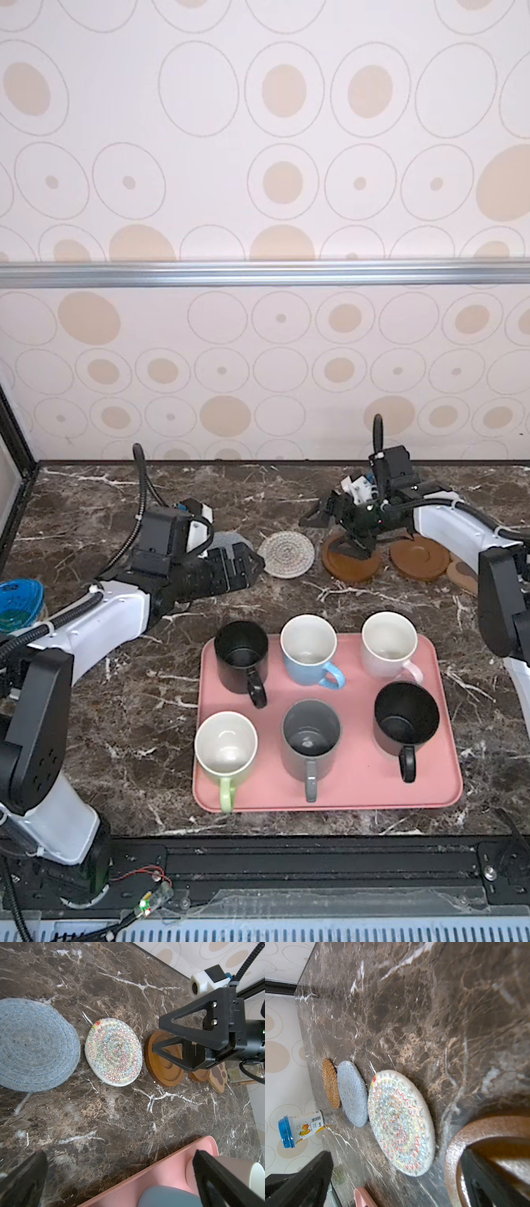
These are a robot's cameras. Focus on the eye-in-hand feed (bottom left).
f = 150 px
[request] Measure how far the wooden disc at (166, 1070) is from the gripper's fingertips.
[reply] about 8.9 inches
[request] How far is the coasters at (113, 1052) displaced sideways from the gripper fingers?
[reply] left: 0.3 inches
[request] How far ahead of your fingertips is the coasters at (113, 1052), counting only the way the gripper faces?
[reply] about 6.4 inches
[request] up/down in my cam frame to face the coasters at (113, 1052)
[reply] up
